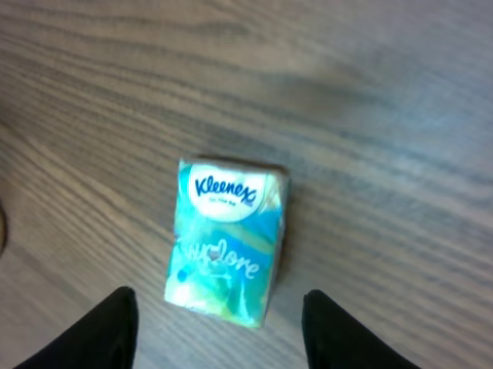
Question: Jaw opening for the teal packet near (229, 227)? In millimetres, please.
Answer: About 47 millimeters across.

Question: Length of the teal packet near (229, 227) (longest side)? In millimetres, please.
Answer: Roughly 69 millimeters.

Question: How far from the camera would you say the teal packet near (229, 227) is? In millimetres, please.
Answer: I'd estimate 145 millimeters.

